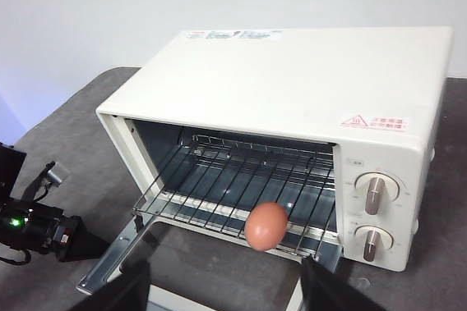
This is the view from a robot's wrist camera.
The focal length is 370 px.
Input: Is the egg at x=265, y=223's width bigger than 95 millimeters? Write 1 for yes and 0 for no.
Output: 0
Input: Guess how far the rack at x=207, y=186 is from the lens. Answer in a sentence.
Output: The distance from the camera to the rack at x=207, y=186 is 577 millimeters.
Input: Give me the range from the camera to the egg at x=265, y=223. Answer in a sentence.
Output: The egg at x=265, y=223 sits 420 millimeters from the camera.
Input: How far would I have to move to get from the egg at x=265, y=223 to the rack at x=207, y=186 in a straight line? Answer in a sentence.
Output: The distance separating the egg at x=265, y=223 and the rack at x=207, y=186 is roughly 178 millimeters.
